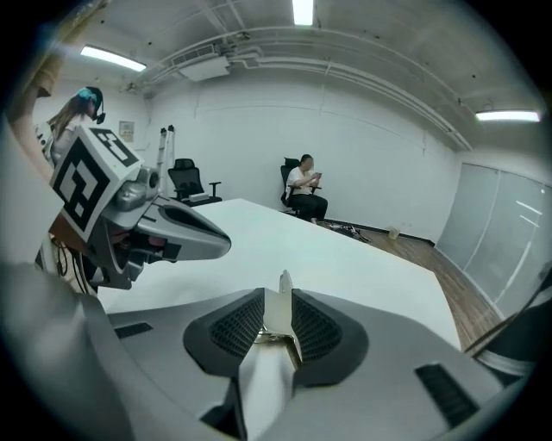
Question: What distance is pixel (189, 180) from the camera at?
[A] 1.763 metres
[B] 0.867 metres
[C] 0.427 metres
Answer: [A]

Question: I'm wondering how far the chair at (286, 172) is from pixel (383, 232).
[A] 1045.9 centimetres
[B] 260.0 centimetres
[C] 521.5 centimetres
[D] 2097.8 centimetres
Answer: [B]

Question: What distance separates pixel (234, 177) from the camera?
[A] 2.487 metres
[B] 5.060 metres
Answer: [A]

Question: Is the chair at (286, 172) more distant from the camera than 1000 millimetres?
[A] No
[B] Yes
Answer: [B]

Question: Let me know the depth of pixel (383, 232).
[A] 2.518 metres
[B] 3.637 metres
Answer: [A]

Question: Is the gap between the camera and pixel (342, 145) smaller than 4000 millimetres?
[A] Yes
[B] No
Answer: [A]

